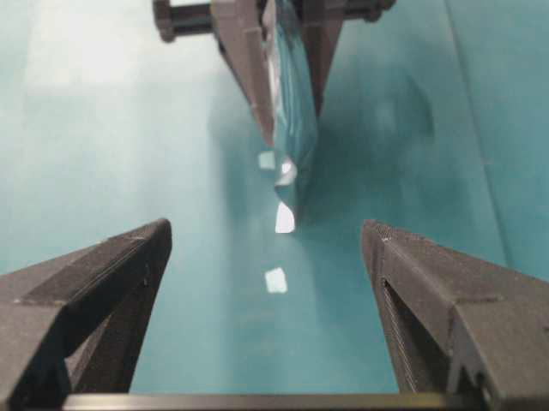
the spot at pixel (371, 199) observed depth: 23.9 centimetres.
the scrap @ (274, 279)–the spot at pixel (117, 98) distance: 11.3 centimetres.
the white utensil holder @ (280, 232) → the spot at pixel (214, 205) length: Not visible.
